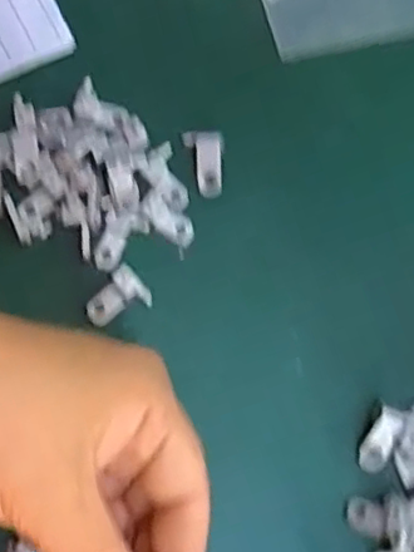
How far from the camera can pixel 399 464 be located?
30.4 cm

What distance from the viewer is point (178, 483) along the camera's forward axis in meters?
0.232

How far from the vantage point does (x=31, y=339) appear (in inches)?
8.85

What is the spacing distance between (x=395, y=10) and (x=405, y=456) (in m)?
0.197

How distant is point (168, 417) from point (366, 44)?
0.670 ft

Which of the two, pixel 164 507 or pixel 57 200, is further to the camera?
pixel 57 200

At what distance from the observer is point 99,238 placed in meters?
0.309

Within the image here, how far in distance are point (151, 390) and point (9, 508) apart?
5.2 centimetres

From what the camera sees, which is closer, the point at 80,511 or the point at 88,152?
the point at 80,511

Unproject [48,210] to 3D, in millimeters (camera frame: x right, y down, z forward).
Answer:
(-66, -27, 312)

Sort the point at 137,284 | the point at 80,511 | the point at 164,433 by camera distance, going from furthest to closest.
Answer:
1. the point at 137,284
2. the point at 164,433
3. the point at 80,511

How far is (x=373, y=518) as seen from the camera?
0.298 meters

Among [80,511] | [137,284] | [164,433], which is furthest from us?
[137,284]

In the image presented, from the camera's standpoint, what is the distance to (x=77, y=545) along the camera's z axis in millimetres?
214

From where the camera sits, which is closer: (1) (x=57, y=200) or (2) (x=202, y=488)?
(2) (x=202, y=488)

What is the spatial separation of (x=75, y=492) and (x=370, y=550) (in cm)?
14.2

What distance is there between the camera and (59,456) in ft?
0.679

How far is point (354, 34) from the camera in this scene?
0.346m

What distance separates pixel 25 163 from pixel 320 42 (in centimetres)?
14.3

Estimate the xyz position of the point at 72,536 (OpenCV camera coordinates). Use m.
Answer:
(-0.038, 0.073, 0.212)

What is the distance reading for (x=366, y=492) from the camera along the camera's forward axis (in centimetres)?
30.6

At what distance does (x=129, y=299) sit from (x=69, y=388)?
88 millimetres

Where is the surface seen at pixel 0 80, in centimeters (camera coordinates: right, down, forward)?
(-9.0, -8.5, 32.1)
